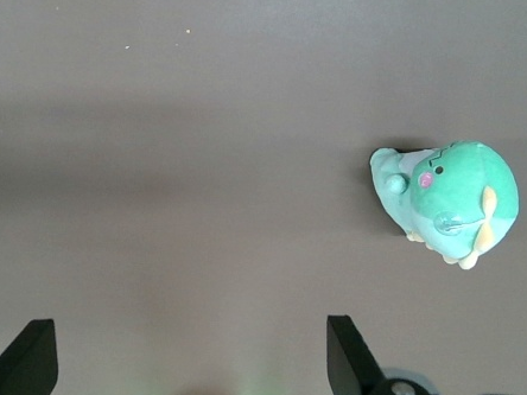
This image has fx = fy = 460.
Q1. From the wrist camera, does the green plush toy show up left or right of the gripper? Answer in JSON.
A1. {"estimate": "right"}

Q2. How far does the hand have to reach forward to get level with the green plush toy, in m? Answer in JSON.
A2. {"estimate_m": 0.288}

